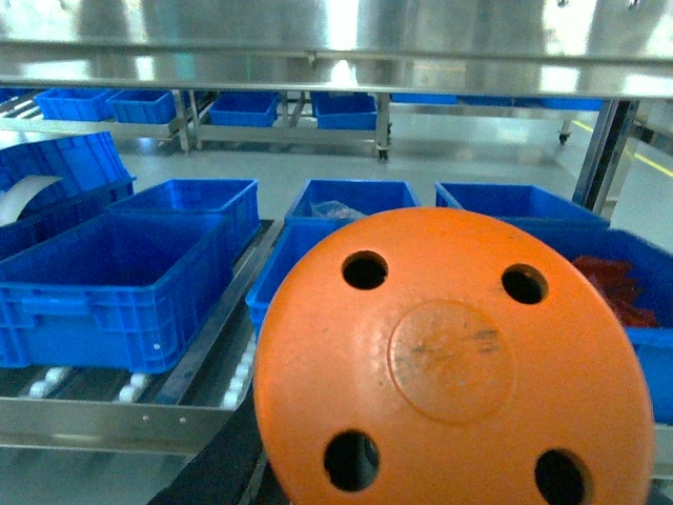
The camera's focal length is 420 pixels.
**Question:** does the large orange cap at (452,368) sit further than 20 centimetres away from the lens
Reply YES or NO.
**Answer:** NO

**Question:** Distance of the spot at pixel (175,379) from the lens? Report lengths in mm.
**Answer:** 672 millimetres

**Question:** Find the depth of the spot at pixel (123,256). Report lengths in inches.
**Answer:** 41.9 inches

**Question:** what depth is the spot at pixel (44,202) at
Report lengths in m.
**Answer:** 1.057 metres

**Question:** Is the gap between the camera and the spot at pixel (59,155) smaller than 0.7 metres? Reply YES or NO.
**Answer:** NO

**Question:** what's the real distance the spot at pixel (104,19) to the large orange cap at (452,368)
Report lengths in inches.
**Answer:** 16.8 inches

